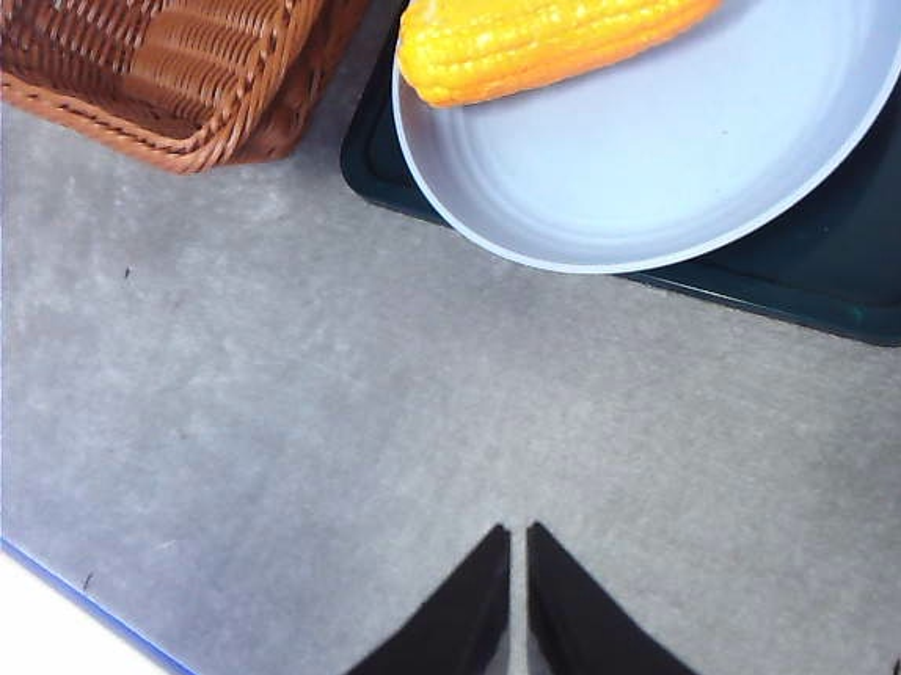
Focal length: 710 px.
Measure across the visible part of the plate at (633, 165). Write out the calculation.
True size ≈ 16.9 cm
Edges: (422, 189), (891, 92)
Size in the image = √((891 − 422)² + (189 − 92)²) = 479 px
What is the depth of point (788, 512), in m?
0.241
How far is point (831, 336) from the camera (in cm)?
24.8
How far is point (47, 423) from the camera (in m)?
0.375
